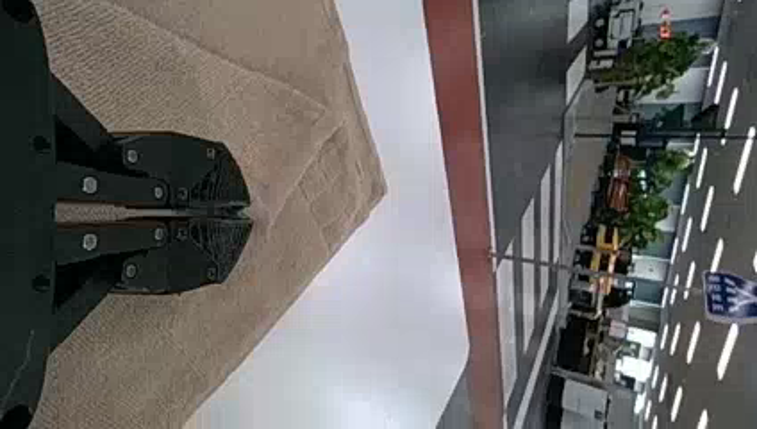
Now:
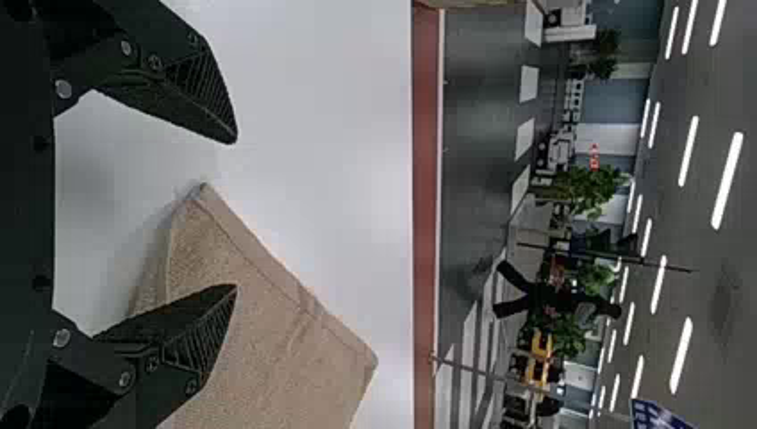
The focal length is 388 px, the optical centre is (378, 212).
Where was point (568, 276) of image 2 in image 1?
[636, 166]
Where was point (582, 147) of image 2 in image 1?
[651, 16]
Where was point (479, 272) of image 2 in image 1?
[534, 169]
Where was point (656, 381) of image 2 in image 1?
[738, 262]
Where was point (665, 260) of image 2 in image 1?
[753, 130]
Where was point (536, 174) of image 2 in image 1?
[594, 57]
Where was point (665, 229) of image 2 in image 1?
[756, 96]
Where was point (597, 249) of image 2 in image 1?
[668, 128]
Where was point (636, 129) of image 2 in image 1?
out of view
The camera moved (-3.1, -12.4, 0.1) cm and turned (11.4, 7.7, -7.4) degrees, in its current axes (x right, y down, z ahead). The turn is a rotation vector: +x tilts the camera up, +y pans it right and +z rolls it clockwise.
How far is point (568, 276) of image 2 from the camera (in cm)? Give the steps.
Same point in image 1: (636, 166)
Lens distortion: small
Without the rotation = (636, 166) rotated by (-11.4, -7.7, 7.4) degrees = (566, 272)
Disparity in y = 272 - 276 = -4 px, too small to triangulate
Estimated depth ~ 1307.2 cm
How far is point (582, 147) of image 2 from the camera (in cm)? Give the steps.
Same point in image 1: (651, 16)
Lens distortion: small
Without the rotation = (651, 16) rotated by (-11.4, -7.7, 7.4) degrees = (580, 144)
Disparity in y = 144 - 147 = -3 px, too small to triangulate
Estimated depth ~ 1424.1 cm
